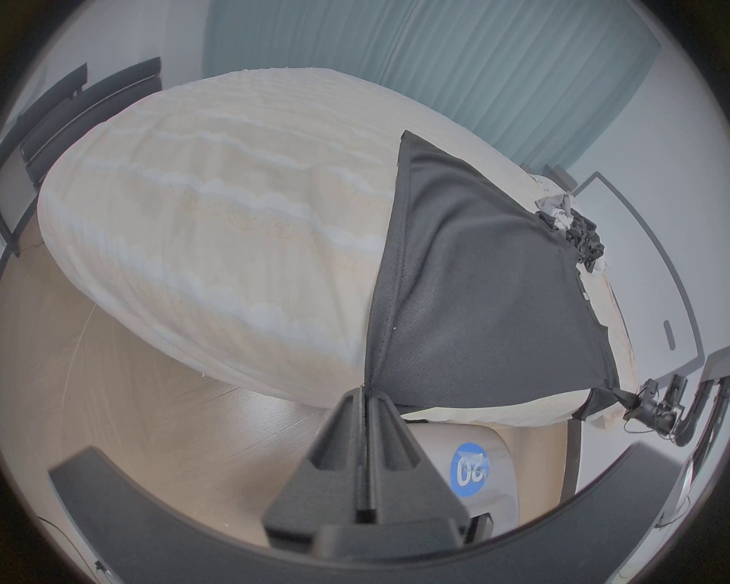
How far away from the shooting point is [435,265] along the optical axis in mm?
155

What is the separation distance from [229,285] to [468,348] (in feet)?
0.557

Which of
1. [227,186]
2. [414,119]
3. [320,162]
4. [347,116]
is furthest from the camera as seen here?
[414,119]

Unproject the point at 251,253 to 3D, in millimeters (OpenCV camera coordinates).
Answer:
(-69, -24, 112)

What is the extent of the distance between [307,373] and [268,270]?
7.2 cm

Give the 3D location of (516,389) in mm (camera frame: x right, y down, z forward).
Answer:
(146, 93, 147)

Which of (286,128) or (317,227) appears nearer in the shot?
(317,227)

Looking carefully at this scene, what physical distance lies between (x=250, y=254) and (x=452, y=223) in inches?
7.22

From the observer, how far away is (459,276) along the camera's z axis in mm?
161

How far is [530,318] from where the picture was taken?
0.574ft

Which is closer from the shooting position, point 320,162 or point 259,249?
point 259,249

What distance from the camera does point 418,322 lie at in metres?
0.133

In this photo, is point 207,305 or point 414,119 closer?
point 207,305

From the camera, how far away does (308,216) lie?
0.137 m

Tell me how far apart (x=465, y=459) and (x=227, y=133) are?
0.569m

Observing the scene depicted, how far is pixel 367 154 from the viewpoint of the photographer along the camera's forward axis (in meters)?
0.228

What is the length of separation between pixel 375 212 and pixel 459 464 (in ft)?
1.248

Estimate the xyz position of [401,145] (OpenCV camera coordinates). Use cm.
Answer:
(6.0, -22.9, 26.1)

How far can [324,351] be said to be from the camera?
0.117 m

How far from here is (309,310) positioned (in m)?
0.114

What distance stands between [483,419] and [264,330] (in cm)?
23.9

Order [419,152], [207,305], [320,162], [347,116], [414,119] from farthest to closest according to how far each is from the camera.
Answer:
[414,119], [347,116], [419,152], [320,162], [207,305]

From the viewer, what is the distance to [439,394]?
12.3 centimetres
